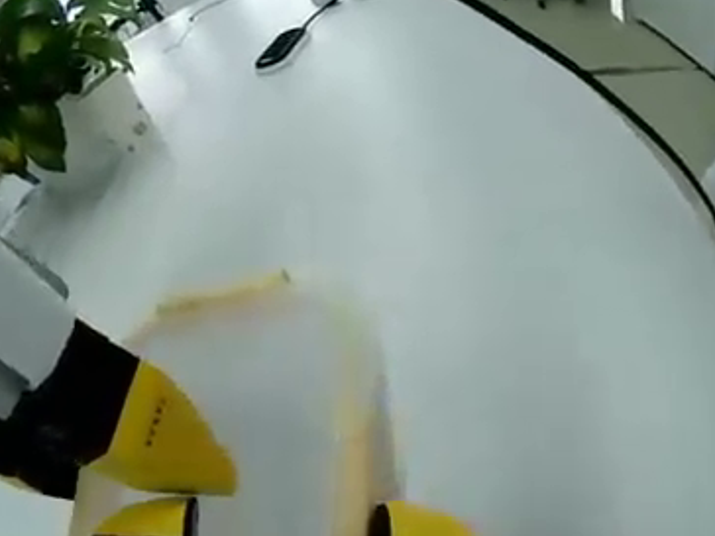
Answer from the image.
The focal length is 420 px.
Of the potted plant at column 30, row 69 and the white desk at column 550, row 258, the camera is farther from the potted plant.
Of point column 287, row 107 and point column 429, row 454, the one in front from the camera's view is point column 429, row 454.
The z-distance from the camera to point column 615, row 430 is 15.3cm.
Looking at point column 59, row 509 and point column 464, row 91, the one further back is point column 464, row 91.
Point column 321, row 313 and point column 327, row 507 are 10.9cm apart.
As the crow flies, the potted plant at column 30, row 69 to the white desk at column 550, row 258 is 49.7cm.
